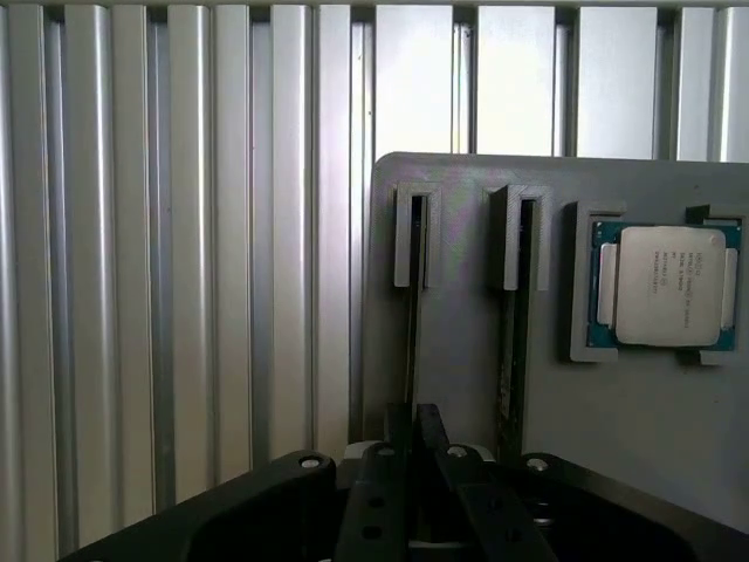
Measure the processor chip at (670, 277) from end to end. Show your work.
Real span ≈ 4.2 cm
Endpoints: (666, 345), (674, 226)
Span in pixels = sqrt((674 - 666)^2 + (345 - 226)^2) = 119 px
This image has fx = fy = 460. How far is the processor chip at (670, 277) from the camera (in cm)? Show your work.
Depth = focal length * real span / span in pixels = 460 * 4.2 / 119 = 16.2 cm
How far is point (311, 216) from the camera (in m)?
0.182
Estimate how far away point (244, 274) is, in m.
0.182
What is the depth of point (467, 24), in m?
0.181
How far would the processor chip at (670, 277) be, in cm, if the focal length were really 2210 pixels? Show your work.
Depth = focal length * real span / span in pixels = 2210 * 4.2 / 119 = 78.0 cm
